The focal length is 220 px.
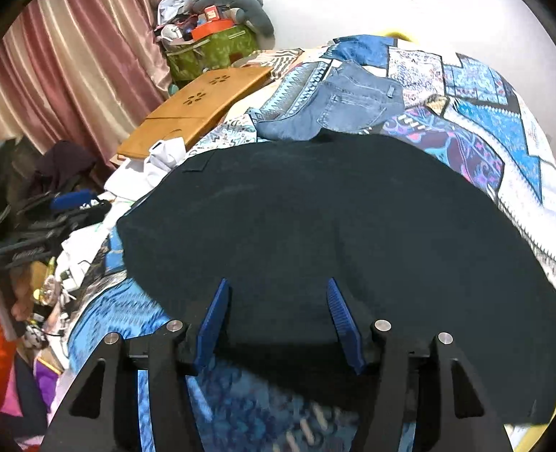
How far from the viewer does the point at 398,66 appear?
1.373 ft

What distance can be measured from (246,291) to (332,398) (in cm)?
7.6

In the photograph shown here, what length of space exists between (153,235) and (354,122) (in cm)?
35.5

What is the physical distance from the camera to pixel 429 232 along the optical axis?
129 mm

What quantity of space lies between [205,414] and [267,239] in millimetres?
116

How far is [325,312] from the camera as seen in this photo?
0.107 m

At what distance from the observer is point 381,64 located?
43.5 cm

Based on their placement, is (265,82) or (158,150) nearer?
(158,150)

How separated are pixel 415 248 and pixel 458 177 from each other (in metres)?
0.103

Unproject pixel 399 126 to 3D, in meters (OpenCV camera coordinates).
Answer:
(0.160, -0.131, 0.240)

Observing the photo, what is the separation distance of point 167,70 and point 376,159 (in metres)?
1.799

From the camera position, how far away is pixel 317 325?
10.2cm

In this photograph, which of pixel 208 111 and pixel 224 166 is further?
pixel 208 111

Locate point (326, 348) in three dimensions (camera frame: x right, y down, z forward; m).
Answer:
(0.023, 0.059, 0.094)

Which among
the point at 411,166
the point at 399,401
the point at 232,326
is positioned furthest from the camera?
the point at 411,166

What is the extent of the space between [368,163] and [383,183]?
0.028m

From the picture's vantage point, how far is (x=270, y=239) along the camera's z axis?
15.0 centimetres

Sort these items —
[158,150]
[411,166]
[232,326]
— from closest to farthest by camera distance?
[232,326] → [411,166] → [158,150]

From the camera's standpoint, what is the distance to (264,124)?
377 millimetres

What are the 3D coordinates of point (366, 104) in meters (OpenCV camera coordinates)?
(0.180, -0.247, 0.378)

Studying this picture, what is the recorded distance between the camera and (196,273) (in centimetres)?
14.3

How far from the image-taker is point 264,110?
422 mm
